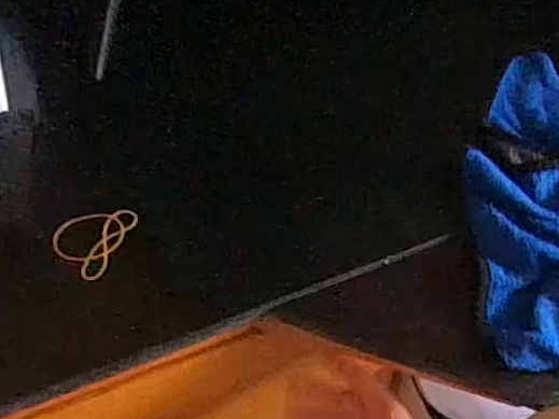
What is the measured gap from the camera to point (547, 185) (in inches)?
17.69

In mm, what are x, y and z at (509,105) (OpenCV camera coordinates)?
(193, -87, 504)

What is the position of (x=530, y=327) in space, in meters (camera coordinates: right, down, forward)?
(0.164, 0.078, 0.397)

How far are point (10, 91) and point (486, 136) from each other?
40.9cm

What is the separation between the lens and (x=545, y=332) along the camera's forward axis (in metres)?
0.39

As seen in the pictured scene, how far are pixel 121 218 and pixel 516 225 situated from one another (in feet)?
0.96

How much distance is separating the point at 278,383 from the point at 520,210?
0.810 ft

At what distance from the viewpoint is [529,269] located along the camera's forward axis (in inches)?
16.35

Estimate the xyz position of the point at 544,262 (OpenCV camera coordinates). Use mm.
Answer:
(180, 36, 411)

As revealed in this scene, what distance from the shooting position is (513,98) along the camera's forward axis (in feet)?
1.67

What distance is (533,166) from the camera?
458 mm

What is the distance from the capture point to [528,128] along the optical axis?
488 millimetres

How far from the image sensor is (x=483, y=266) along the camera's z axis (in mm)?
427

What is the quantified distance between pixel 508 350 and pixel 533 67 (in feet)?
0.86

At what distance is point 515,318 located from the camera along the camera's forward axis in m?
0.40

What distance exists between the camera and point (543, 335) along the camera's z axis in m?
0.39
